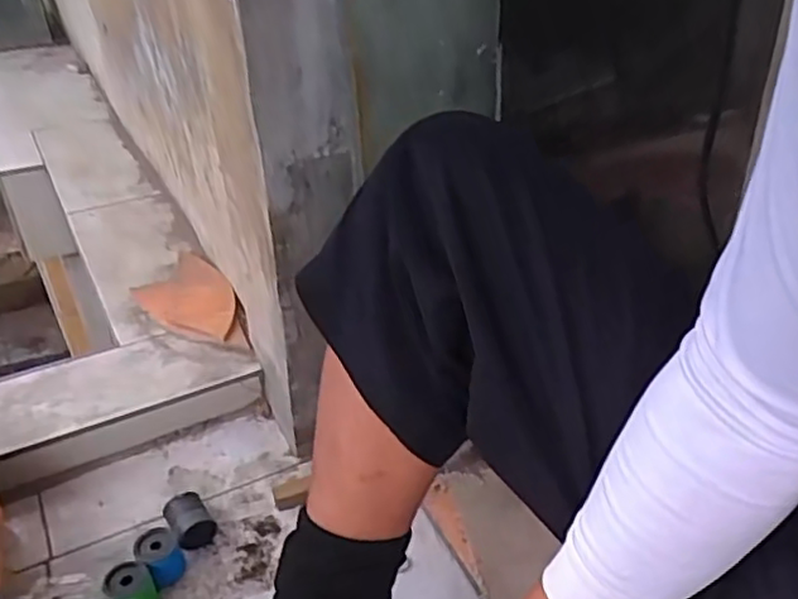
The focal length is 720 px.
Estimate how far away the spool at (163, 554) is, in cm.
78.0
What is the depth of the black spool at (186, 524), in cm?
82.2
